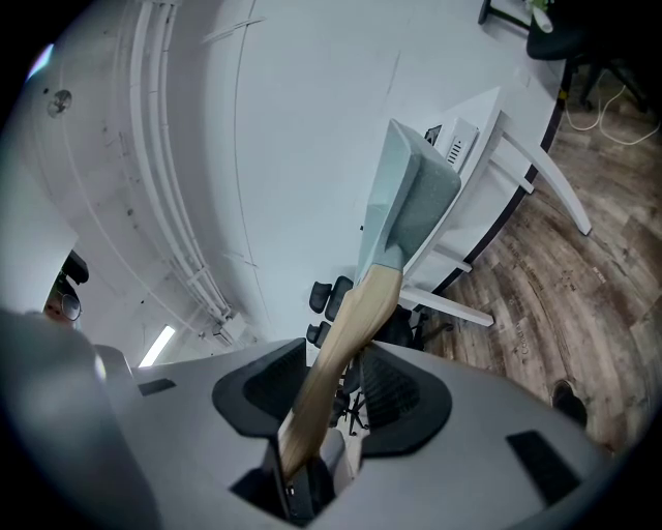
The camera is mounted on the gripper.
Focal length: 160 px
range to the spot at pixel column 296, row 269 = 1.9m
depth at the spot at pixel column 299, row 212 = 1.3m
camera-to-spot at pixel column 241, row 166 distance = 1.2m
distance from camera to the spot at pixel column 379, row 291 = 0.1m
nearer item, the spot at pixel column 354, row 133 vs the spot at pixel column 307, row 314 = the spot at pixel column 354, row 133
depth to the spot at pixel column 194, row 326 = 2.7m
